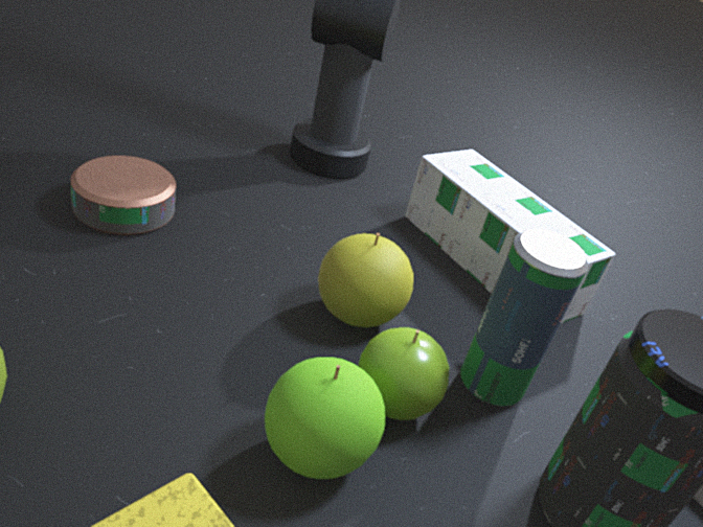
<question>Work out how far the jar near <654, 425> is from the can near <122, 195>. Use a full sentence.</question>
<answer>A string stretched from the jar near <654, 425> to the can near <122, 195> would measure 44.2 cm.</answer>
<question>How much farther from the camera is the can near <122, 195> than the jar near <654, 425>? Use a full sentence.</question>
<answer>From the camera, the can near <122, 195> is more distant than the jar near <654, 425> by 22.7 cm.</answer>
<question>Tell me the distance between the box near <491, 220> and point <310, 100>. Use a full sentence.</question>
<answer>A straight line from the box near <491, 220> to point <310, 100> would be 40.1 cm long.</answer>
<question>Check which of the box near <491, 220> and point <310, 100> is farther from the camera. Use a full sentence.</question>
<answer>Comparing point <310, 100> and the box near <491, 220>, the more distant object is point <310, 100>.</answer>
<question>I'd like the distance from the camera to point <2, 93>. Tell me briefly.</question>
<answer>The camera is separated from point <2, 93> by 73.1 cm.</answer>
